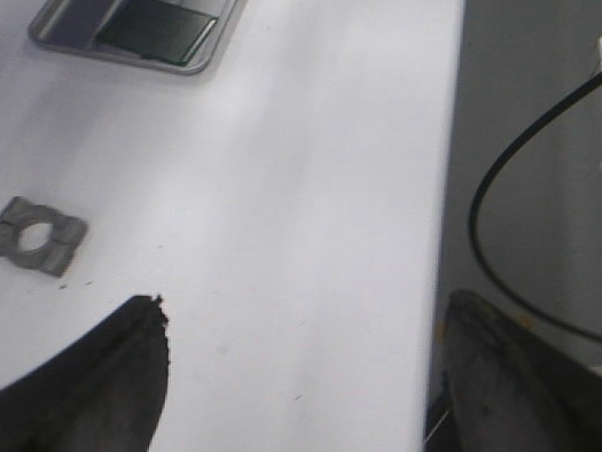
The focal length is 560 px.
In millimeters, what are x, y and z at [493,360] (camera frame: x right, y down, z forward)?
(32, 22, 96)

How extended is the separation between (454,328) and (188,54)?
0.37 meters

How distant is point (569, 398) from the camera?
0.250 ft

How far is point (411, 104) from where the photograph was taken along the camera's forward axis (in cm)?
40.5

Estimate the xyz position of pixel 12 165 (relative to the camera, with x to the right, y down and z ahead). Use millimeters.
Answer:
(-197, -41, 383)

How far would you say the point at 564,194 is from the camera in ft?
4.20

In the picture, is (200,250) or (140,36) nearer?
(200,250)

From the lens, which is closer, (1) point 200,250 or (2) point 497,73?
(1) point 200,250

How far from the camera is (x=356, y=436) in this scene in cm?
29.5

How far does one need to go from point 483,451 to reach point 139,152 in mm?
334

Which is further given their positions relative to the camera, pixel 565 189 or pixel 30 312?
pixel 565 189

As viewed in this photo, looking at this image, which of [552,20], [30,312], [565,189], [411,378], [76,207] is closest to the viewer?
[411,378]

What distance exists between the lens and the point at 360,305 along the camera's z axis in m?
0.33

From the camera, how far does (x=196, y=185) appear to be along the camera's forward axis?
373 millimetres

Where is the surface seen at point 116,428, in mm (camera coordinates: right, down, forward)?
(-29, 32, 92)

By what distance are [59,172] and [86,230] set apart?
54mm

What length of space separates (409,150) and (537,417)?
1.037 ft

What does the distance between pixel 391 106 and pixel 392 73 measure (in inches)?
1.28

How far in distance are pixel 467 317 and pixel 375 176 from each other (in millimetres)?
274

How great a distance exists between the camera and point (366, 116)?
40.1 cm

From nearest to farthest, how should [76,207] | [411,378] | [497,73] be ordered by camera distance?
[411,378] < [76,207] < [497,73]

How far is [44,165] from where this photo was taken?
1.254 ft

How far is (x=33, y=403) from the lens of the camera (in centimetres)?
7.5
